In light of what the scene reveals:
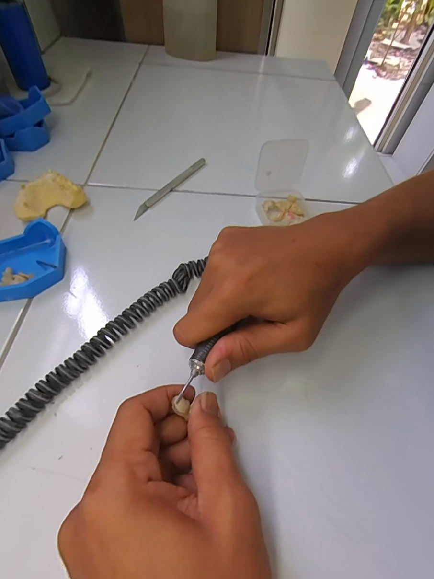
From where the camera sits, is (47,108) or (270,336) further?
(47,108)

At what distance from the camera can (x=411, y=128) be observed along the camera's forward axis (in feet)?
6.69

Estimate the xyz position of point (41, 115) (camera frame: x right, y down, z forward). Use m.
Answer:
(-0.232, -0.230, 0.392)

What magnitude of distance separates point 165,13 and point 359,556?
84.6 centimetres

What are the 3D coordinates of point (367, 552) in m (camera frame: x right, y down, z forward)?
(0.089, 0.155, 0.175)

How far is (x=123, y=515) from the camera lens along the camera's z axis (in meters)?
0.12

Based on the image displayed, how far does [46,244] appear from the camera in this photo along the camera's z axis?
11.65 inches

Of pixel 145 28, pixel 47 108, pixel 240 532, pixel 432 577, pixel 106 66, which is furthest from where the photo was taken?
pixel 145 28

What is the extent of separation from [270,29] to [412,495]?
1811mm

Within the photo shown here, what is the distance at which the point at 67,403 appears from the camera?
8.38 inches

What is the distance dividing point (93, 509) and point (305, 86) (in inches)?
30.26

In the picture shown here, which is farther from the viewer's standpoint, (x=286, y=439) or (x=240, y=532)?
(x=286, y=439)

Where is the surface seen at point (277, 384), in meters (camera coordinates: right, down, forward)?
(0.047, 0.074, 0.230)

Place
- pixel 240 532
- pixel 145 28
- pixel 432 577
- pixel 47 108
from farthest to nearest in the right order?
pixel 145 28, pixel 47 108, pixel 432 577, pixel 240 532

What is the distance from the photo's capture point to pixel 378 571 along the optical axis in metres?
0.17

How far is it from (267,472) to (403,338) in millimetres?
165

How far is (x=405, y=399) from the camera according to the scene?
22.8cm

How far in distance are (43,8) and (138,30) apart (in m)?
0.20

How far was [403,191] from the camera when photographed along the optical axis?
0.907ft

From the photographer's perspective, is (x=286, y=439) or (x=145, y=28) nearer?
(x=286, y=439)

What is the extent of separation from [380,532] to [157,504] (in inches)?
5.78

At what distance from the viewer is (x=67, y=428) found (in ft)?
0.67

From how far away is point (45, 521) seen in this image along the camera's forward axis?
0.577 ft
